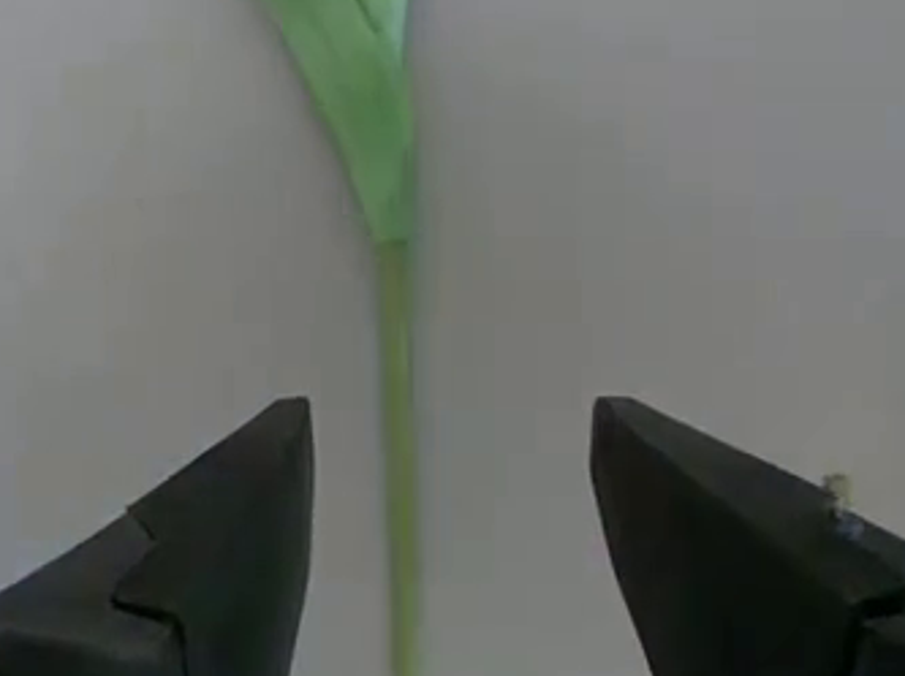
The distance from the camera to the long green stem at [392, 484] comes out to 195 mm.
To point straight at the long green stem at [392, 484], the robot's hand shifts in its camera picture down.
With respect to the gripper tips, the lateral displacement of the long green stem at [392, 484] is 6 mm left.
